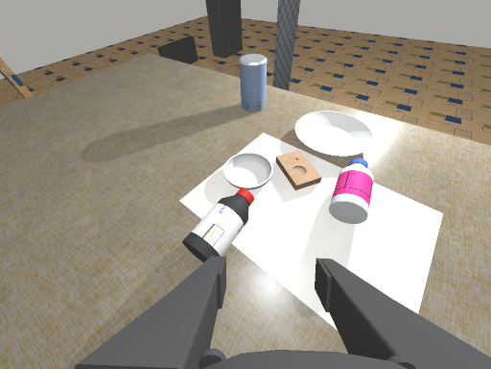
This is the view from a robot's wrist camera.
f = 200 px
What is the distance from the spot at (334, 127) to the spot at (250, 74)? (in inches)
Around 9.3 inches.
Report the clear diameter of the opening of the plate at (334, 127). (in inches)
Around 6.4 inches.
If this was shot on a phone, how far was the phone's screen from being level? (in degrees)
Around 40°.
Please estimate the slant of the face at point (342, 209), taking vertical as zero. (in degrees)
Around 0°.
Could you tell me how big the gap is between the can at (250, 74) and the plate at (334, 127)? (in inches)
Around 4.5 inches.
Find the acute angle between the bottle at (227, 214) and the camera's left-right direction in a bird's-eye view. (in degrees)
Around 56°.
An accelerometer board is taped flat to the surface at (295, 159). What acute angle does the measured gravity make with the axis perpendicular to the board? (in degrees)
Around 0°.
